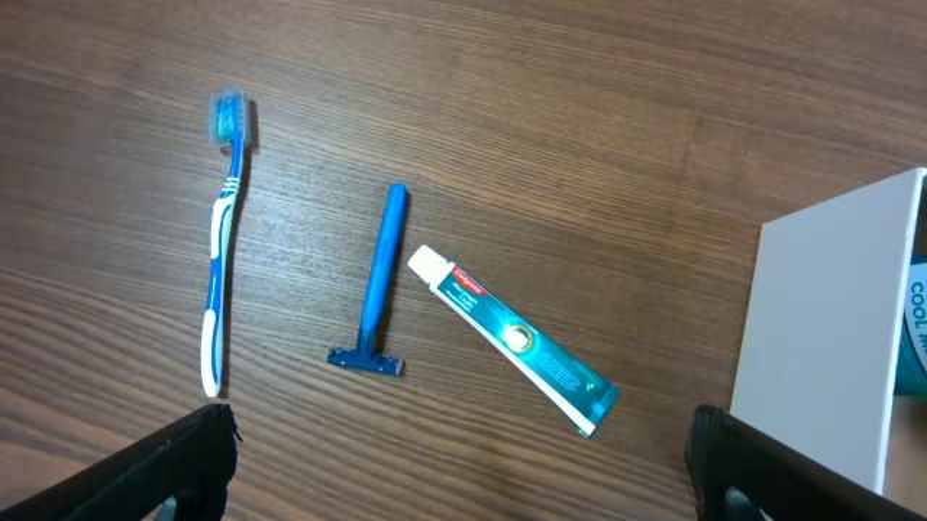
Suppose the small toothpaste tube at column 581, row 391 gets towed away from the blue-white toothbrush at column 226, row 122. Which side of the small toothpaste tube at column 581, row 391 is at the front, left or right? right
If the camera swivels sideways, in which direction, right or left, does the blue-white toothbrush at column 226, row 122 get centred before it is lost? left
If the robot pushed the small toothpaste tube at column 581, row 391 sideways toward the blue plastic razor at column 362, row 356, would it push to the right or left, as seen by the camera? left
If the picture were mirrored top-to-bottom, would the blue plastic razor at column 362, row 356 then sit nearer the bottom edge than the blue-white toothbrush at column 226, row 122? no
